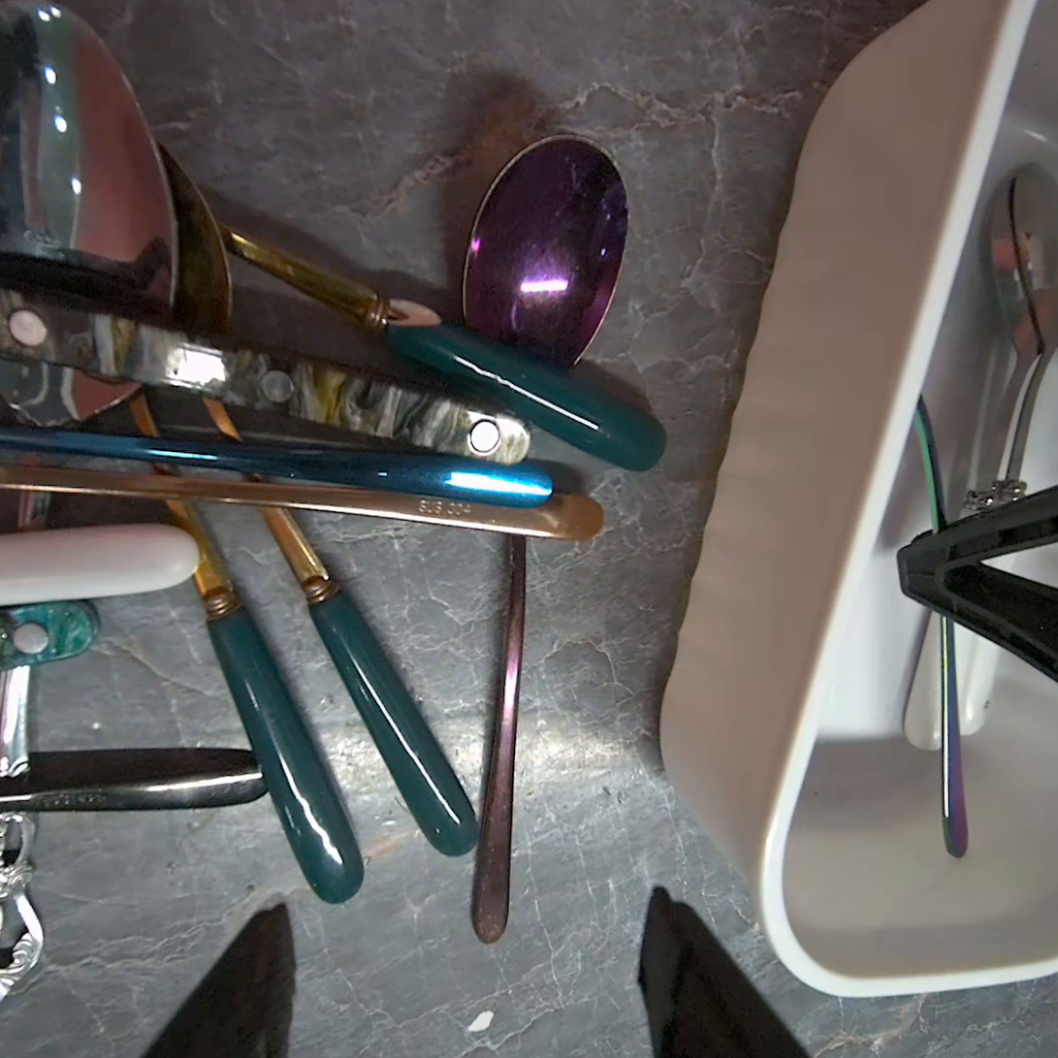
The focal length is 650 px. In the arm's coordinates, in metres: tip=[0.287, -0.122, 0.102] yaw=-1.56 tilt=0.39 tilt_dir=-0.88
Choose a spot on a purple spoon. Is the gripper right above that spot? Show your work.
Purple spoon: pixel (547, 243)
Where the gripper would land: (381, 708)
Offset right in the image ≈ 0.038 m
Offset up in the image ≈ 0.103 m
Image right, in the arm's axes = (cos(yaw), sin(yaw)) = (cos(-1.56), sin(-1.56)) = (0.011, -1.000)
Image up, in the arm's axes = (-sin(yaw), cos(yaw)) = (1.000, 0.011)
Move = offset right * image right + offset up * image up = 0.038 * (0.011, -1.000) + 0.103 * (1.000, 0.011) = (0.103, -0.037) m
New position = tip + move = (0.287, -0.122) + (0.103, -0.037) = (0.390, -0.159) m
Length of the move = sqrt(0.103^2 + (-0.037)^2) = 0.109 m
Lined up (within 0.02 m)? 0.109 >= 0.02, so no
